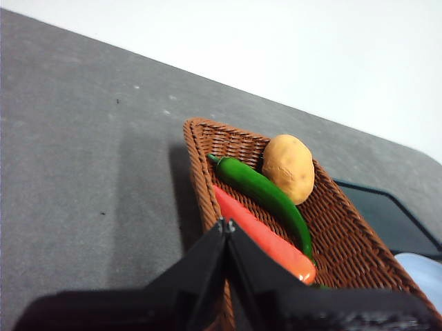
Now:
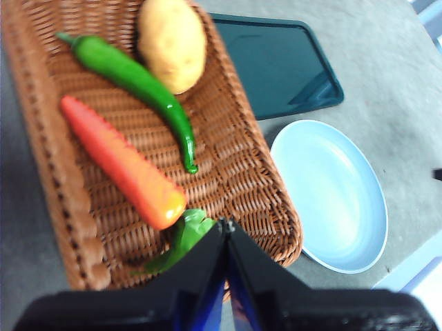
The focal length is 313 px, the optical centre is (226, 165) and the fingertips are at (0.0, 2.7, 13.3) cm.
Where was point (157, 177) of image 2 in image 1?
[287, 244]
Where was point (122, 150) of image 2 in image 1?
[255, 221]
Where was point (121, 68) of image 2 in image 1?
[253, 177]
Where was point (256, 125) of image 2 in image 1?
[371, 230]
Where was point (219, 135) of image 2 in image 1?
[333, 242]
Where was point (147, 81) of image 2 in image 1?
[271, 188]
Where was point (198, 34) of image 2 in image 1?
[310, 161]
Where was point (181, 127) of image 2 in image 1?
[299, 223]
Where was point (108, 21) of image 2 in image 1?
[242, 154]
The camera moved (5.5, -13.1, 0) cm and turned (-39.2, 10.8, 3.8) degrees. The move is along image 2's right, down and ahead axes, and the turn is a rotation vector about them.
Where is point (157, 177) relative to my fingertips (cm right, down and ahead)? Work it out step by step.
In image 1: (287, 244)
Lens distortion: small
Without the rotation = (287, 244) rotated by (39.2, -10.8, -3.8) degrees = (225, 16)
Disparity in y = 16 - 177 = -161 px
Pixels from centre = 16 - 165 = -149 px
Depth = (focal length * move down - pixels from centre * move ahead) / disparity = (313 * (-13.1) - (-149) * 0) / (-161) = (-4100.3 - 0) / (-161) = -4100.3 / (-161) = 25.5 cm
Right of the camera = (x - centre x) * depth / focal length = (157 - 226) * 25.5 / 313 = -5.6 cm
Down from the camera = (y - centre y) * depth / focal length = (177 - 165) * 25.5 / 313 = 1.0 cm
From the fingertips = (right, down, depth) - fingertips = (-5.6, 1.0, 25.5) - (0.0, 2.7, 13.3) = (-5.6, -1.7, 12.2) cm
Is that point where the fingertips would close? no
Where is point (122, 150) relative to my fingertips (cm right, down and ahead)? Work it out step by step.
In image 1: (255, 221)
Lens distortion: small
Without the rotation = (255, 221) rotated by (39.2, -10.8, -3.8) degrees = (189, -10)
Disparity in y = -10 - 150 = -160 px
Pixels from centre = -10 - 165 = -175 px
Depth = (focal length * move down - pixels from centre * move ahead) / disparity = (313 * (-13.1) - (-175) * 0) / (-160) = (-4100.3 - 0) / (-160) = -4100.3 / (-160) = 25.6 cm
Right of the camera = (x - centre x) * depth / focal length = (122 - 226) * 25.6 / 313 = -8.5 cm
Down from the camera = (y - centre y) * depth / focal length = (150 - 165) * 25.6 / 313 = -1.2 cm
From the fingertips = (right, down, depth) - fingertips = (-8.5, -1.2, 25.6) - (0.0, 2.7, 13.3) = (-8.5, -3.9, 12.3) cm
Is that point where the fingertips would close? no
